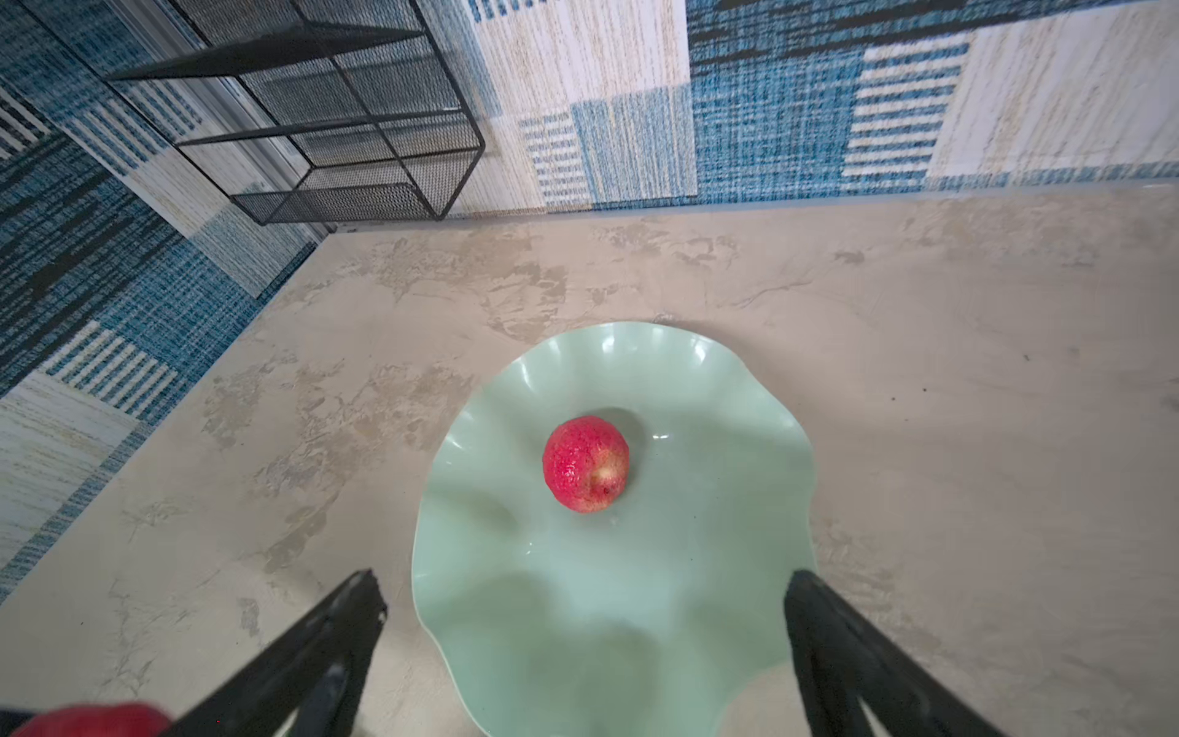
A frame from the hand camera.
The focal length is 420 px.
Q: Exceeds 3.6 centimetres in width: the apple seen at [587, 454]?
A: yes
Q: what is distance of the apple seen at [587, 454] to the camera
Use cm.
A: approx. 26.2 centimetres
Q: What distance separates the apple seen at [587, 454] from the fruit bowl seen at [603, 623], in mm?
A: approx. 93 millimetres
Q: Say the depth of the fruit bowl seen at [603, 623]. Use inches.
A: approx. 9.7 inches
